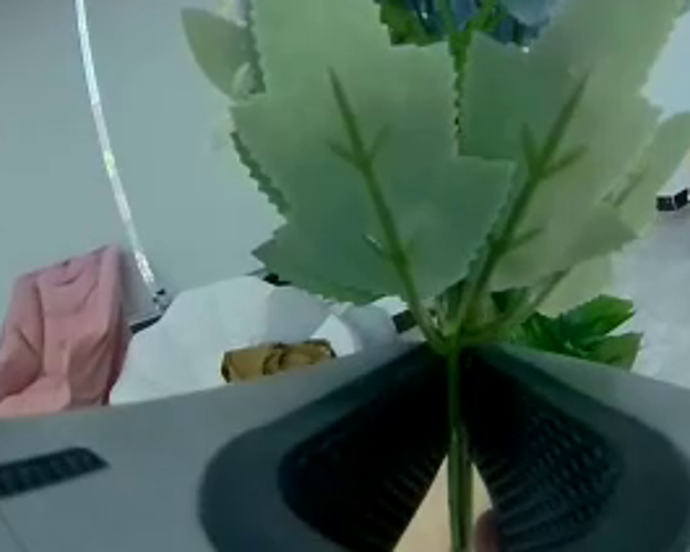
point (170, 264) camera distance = 2.0m
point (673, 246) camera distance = 1.5m
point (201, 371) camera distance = 1.7m
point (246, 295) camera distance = 1.8m
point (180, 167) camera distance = 1.9m
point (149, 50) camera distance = 1.8m
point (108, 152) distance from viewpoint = 1.9m
